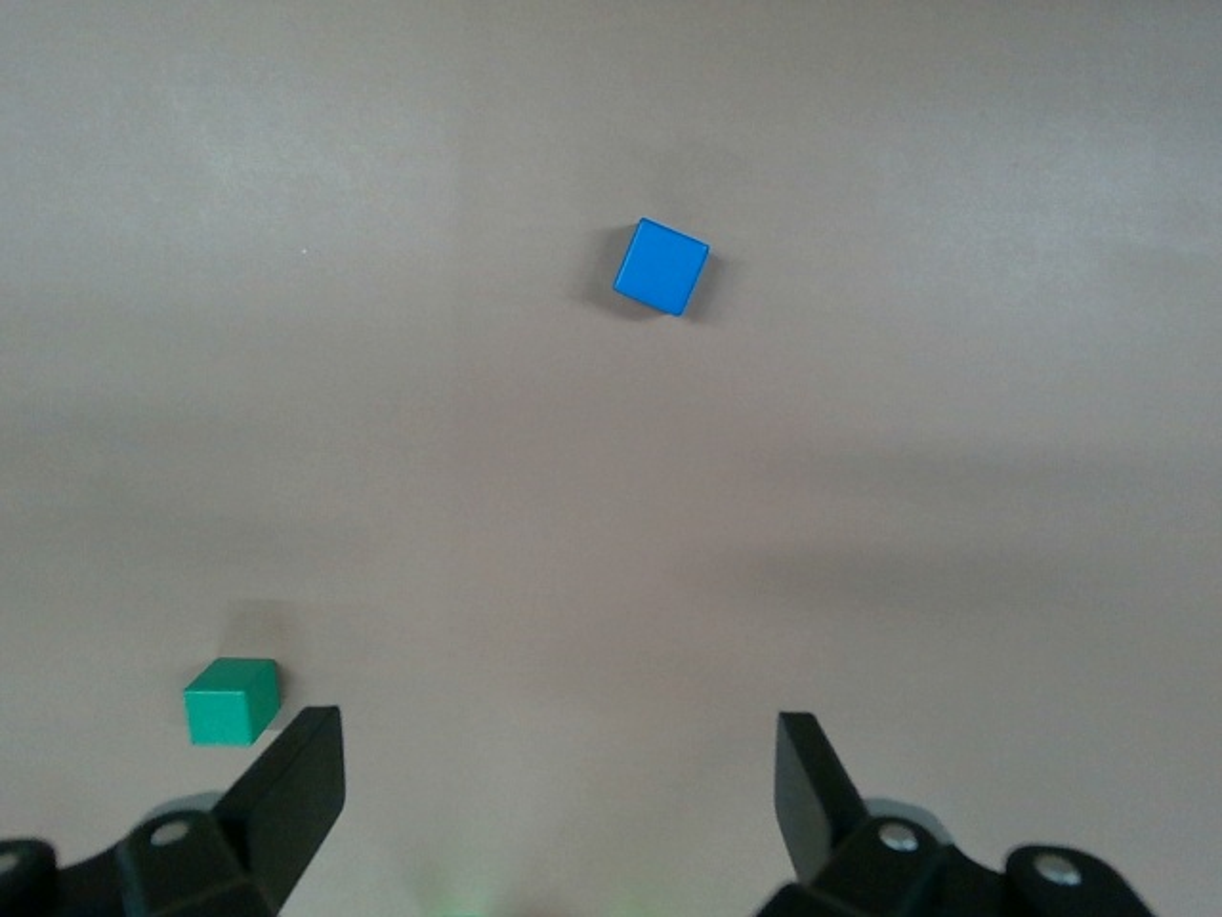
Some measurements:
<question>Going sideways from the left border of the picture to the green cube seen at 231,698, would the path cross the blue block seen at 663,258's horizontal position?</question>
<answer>no</answer>
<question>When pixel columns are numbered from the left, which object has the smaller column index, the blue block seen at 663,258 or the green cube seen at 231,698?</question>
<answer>the green cube</answer>
